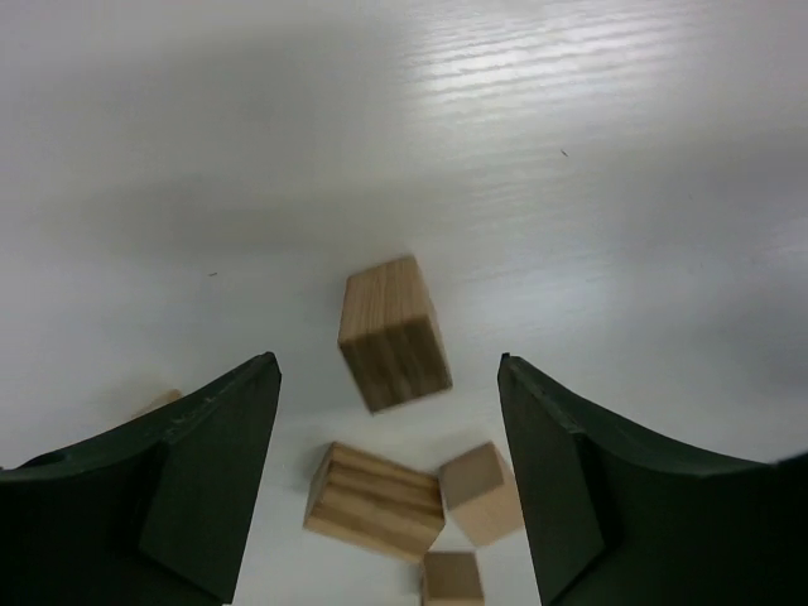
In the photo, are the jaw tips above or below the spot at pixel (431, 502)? Above.
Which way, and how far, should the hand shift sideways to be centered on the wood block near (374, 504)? Left: 0.9 cm.
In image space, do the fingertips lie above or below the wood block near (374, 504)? Above.
